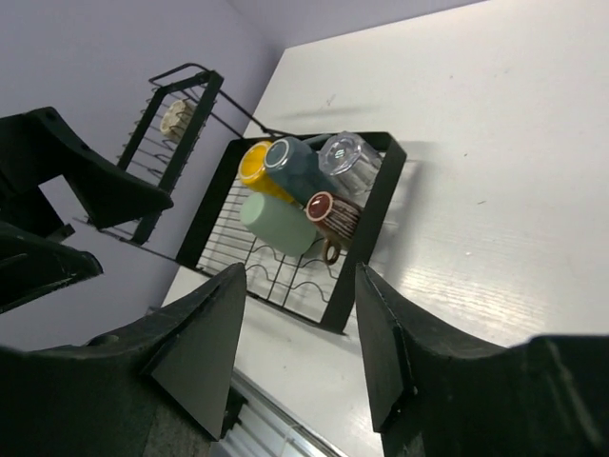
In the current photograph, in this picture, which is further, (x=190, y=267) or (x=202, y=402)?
(x=190, y=267)

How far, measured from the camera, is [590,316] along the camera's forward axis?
1.164ft

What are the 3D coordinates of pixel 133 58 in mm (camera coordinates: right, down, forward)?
(-360, -339, 749)

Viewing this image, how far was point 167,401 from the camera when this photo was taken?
0.073 meters

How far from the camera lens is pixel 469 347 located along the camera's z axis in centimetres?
6.8

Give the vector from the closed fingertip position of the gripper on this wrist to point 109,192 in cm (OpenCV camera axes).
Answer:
(-15.3, -4.5, 14.2)

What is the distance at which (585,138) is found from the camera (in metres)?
0.420

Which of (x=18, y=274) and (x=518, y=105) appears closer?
(x=18, y=274)

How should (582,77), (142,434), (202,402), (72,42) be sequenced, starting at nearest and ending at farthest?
(142,434) < (202,402) < (582,77) < (72,42)

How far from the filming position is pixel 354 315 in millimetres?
514

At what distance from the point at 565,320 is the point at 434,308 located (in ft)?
0.441

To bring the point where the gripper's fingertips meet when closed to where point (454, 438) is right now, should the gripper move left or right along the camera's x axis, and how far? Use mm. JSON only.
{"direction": "right", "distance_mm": 26}

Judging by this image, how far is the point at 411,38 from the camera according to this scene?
2.199 feet

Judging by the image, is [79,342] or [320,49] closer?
[79,342]

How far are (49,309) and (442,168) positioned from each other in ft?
2.494

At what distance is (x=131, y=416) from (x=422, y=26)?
29.69 inches

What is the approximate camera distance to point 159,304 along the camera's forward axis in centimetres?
87.5

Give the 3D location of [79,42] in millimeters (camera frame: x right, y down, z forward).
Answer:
(-428, -339, 681)

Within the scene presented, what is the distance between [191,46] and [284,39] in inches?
9.15

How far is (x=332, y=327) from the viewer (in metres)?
0.474

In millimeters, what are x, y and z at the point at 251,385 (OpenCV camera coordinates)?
(-94, 250, 585)

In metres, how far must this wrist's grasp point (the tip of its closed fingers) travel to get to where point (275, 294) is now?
0.468

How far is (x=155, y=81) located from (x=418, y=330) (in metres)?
0.850

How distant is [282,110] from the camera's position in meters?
0.843

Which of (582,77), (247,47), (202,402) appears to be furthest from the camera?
(247,47)

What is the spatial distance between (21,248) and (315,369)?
408 millimetres

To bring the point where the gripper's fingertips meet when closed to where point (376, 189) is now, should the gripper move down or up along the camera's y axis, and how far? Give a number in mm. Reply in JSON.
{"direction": "up", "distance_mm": 67}
